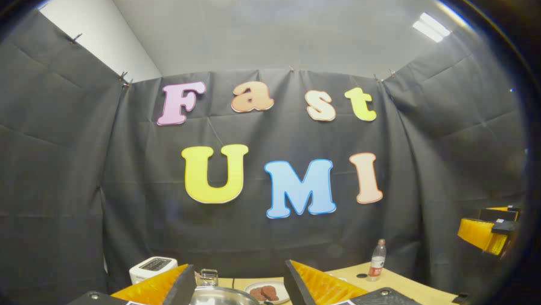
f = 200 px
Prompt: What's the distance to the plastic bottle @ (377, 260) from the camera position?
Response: 621mm.

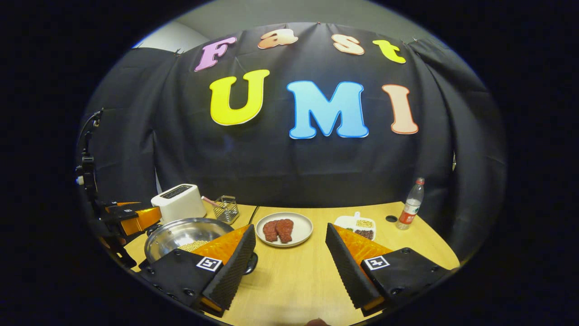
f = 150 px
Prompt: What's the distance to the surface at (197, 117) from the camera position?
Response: 633mm.

